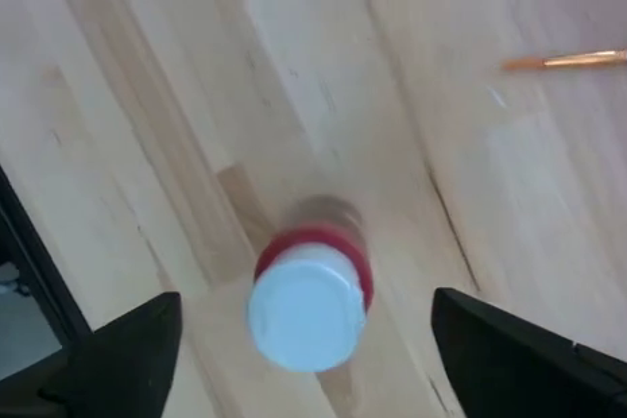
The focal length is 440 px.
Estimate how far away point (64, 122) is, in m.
0.203
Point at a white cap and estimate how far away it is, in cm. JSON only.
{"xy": [309, 300], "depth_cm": 9.7}
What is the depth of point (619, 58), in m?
0.161
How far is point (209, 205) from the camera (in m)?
0.200
